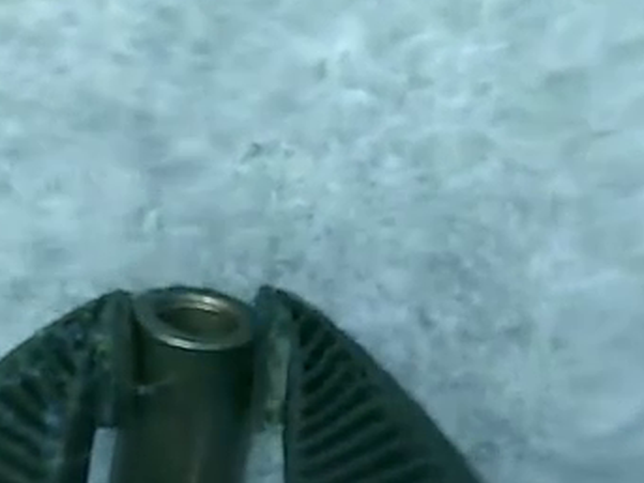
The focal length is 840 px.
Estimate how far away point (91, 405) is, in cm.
10.3
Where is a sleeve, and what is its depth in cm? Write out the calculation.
Position in the image: (177, 463)
Endpoints: (109, 418), (251, 434)
Apparent size = √((251 - 109)² + (434 - 418)²) = 143 px
True size ≈ 1.9 cm
Depth = focal length · true size / apparent size = 840 · 1.9 / 143 = 11.2 cm
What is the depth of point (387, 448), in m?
0.09
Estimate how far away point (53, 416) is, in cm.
9.7
